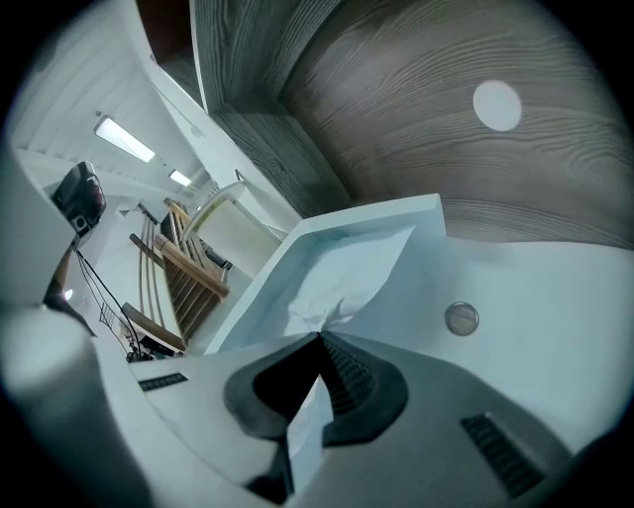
Seen from the camera, pixel (293, 192) lies at a depth of 28.1 cm.
Comparing pixel (182, 222) with pixel (418, 150), the object at greater depth is pixel (182, 222).
From the camera, pixel (205, 234) is more distant than pixel (299, 262) by 47.4 cm.
The distance between the camera and pixel (229, 280) comes out to 239.8 cm.
